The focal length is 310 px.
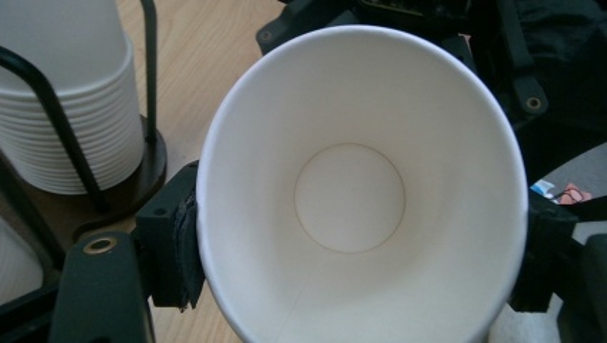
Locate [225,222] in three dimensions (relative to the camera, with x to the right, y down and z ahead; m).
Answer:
(-0.018, 0.012, 0.074)

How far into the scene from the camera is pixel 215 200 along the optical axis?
0.07m

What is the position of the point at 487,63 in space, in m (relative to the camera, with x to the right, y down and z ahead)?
(0.080, -0.047, 0.134)

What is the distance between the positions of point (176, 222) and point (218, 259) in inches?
0.49

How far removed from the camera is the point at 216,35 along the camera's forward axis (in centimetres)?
36.2

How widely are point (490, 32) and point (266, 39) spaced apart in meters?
0.10

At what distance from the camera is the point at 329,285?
86 mm

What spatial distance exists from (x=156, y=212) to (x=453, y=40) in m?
0.14

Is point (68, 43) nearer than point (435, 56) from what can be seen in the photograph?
No

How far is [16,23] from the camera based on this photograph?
4.57 inches

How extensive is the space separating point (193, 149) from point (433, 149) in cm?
21.7

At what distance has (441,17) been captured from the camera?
0.13 m

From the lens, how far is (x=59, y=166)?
0.17m

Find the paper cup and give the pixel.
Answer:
[358,186]

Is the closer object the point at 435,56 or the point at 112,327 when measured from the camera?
the point at 112,327

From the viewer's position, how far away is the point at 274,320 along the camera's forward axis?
6.9 cm

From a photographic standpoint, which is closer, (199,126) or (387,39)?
(387,39)

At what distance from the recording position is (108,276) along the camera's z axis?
0.168ft
